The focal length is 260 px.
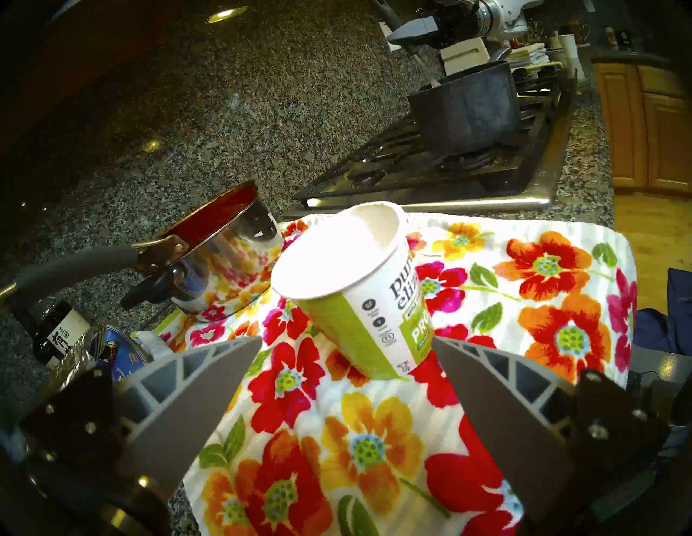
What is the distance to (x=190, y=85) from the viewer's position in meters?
0.47

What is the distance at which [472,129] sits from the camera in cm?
31.0

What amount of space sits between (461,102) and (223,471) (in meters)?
0.43

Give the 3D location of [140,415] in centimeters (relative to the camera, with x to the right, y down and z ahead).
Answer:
(-5.6, 4.0, 6.1)

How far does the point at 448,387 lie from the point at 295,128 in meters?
0.69

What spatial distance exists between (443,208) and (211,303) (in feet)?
1.03

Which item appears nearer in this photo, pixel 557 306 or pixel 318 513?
pixel 318 513

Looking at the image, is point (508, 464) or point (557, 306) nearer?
point (508, 464)

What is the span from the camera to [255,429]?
18.3 centimetres

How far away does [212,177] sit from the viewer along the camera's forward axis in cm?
54.0

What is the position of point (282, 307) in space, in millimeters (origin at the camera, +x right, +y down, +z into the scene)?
(-73, 44, 304)

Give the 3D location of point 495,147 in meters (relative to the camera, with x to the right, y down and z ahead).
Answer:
(0.202, -0.164, 0.330)

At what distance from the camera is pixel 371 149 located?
667mm

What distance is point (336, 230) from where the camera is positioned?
0.18 meters

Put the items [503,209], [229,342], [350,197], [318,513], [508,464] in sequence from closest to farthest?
[508,464]
[229,342]
[318,513]
[503,209]
[350,197]

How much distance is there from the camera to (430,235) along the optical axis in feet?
0.92

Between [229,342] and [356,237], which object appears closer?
[229,342]

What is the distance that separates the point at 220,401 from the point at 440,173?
1.267 feet

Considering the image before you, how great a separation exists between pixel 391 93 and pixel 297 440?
3.363ft

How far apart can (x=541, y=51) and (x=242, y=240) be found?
1.41m

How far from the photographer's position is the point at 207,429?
0.07 m

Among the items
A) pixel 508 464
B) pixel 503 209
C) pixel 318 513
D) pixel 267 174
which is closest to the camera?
pixel 508 464

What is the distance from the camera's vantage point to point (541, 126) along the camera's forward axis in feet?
1.04
